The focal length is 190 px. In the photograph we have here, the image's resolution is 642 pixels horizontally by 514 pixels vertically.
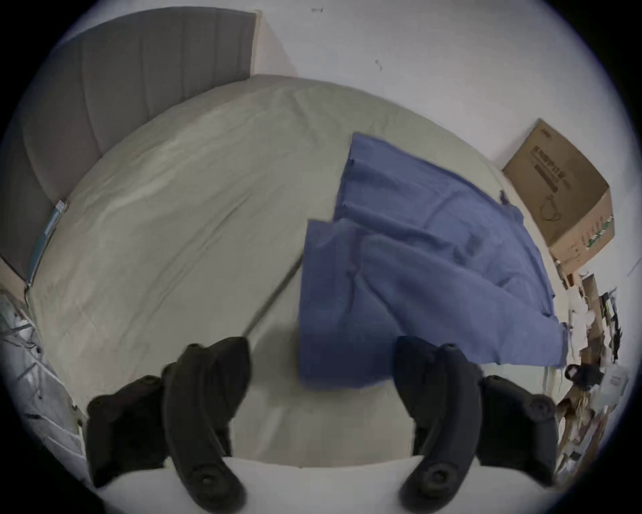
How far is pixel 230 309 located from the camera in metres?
0.121

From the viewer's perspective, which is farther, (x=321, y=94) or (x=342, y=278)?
(x=321, y=94)

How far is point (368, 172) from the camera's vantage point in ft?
0.771

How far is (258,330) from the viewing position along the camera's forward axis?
0.388ft

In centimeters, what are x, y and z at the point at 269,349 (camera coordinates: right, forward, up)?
(-3.5, 11.4, -6.1)

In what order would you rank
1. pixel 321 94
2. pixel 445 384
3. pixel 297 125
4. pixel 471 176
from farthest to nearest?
pixel 321 94 → pixel 471 176 → pixel 297 125 → pixel 445 384

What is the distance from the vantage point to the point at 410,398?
0.074 m

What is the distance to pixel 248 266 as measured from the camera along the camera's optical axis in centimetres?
13.9

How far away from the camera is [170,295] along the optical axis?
0.113 meters

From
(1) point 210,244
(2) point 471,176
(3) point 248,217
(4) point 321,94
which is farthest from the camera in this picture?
(4) point 321,94

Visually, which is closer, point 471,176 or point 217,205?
point 217,205

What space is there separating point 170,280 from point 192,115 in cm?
38.4

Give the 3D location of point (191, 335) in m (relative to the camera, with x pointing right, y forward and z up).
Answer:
(-0.090, 0.105, -0.054)

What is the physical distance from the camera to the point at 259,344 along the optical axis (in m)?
0.114

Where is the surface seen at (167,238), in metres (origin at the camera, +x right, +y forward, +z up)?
(-0.139, 0.134, 0.018)

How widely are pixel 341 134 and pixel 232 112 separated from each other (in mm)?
226

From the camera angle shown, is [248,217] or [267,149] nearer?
[248,217]

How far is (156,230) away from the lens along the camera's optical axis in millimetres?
135

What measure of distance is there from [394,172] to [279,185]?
0.560 feet

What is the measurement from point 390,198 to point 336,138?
14.8cm

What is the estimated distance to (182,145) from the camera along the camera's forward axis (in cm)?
20.5

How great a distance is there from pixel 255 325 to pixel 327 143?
0.267m

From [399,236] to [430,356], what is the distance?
0.133 meters
